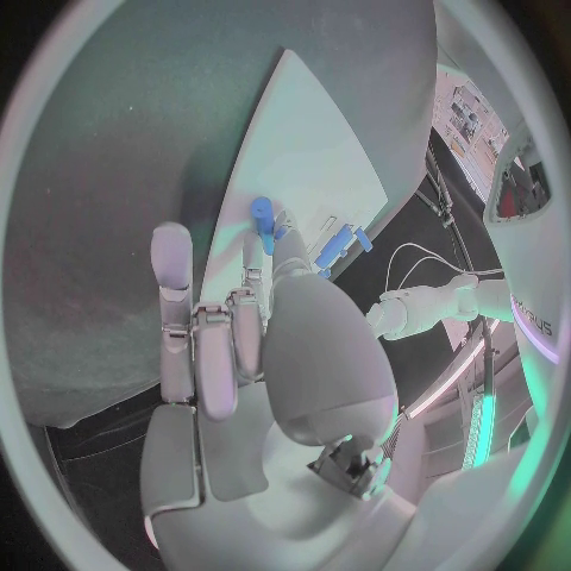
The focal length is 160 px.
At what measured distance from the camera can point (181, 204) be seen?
7.3cm

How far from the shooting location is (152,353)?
0.175 meters

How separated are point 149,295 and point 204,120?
10.9 cm

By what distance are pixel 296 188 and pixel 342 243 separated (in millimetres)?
107

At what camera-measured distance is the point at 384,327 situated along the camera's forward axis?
1.216 ft

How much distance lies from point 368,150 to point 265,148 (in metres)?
0.124

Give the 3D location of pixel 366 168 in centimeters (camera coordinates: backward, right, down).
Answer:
(-15.2, 10.1, -10.9)

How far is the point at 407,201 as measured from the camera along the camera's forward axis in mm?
578

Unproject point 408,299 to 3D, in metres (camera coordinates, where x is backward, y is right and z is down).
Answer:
(-0.364, 0.360, 0.032)

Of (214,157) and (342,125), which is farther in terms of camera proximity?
(342,125)

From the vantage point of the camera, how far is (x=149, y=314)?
118 millimetres

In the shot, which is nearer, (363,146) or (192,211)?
(192,211)

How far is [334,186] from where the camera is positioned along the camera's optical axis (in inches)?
5.67

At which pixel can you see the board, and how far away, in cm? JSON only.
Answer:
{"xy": [322, 143], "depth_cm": 9.4}

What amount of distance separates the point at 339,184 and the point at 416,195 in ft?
2.437

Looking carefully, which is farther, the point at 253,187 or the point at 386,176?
the point at 386,176

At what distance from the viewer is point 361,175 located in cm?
15.8

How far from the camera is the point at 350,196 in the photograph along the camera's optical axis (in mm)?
181
